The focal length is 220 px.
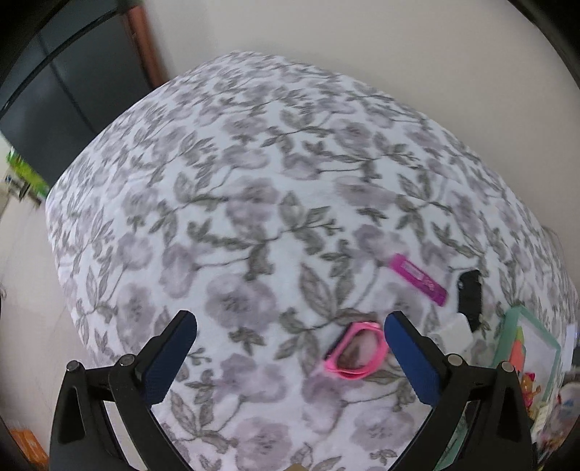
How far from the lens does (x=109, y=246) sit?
235mm

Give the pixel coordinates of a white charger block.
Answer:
(453, 332)

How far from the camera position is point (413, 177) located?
26.5 cm

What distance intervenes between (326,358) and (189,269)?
0.165 metres

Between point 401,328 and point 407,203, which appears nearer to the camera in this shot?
point 401,328

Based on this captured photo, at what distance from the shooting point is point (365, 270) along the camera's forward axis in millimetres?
221

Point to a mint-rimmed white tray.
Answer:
(508, 326)

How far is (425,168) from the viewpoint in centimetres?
27.2

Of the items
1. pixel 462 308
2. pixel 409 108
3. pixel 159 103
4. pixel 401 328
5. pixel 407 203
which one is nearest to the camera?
pixel 401 328

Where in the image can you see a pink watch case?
(357, 350)

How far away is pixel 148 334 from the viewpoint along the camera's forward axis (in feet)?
0.643

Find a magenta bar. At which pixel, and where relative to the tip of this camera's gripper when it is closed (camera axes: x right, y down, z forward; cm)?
(419,278), offset (13.7, -0.4, 7.5)

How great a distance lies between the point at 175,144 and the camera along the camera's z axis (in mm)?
297

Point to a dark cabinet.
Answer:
(54,109)

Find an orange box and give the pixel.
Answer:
(25, 449)

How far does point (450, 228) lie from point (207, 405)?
35.0 centimetres

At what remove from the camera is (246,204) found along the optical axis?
0.817ft

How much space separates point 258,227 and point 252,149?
0.403 ft

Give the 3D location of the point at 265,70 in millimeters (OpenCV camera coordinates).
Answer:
(-54, -407, 385)

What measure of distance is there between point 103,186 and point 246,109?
28.6cm

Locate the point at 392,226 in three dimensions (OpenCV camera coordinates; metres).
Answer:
(0.120, -0.026, 0.238)

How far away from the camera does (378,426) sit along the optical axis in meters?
0.160
